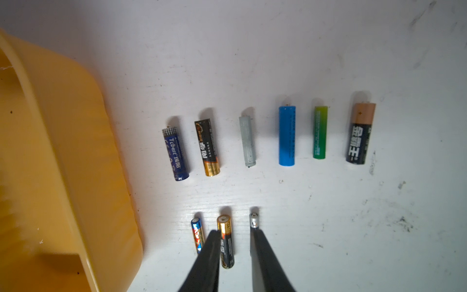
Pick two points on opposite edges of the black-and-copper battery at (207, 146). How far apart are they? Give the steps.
Actual size ≈ 4.8 cm
Endpoints: (202, 120), (213, 175)
Size in pixels = √((213 - 202)² + (175 - 120)²) = 56 px
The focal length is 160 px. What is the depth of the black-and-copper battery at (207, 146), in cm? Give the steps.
Distance = focal length × actual size / size in pixels = 160 × 4.8 / 56 = 13.7 cm
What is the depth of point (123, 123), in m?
0.16
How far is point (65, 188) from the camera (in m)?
0.10
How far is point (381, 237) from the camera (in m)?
0.16
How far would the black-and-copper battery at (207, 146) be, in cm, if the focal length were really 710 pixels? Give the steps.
Distance = focal length × actual size / size in pixels = 710 × 4.8 / 56 = 60.9 cm
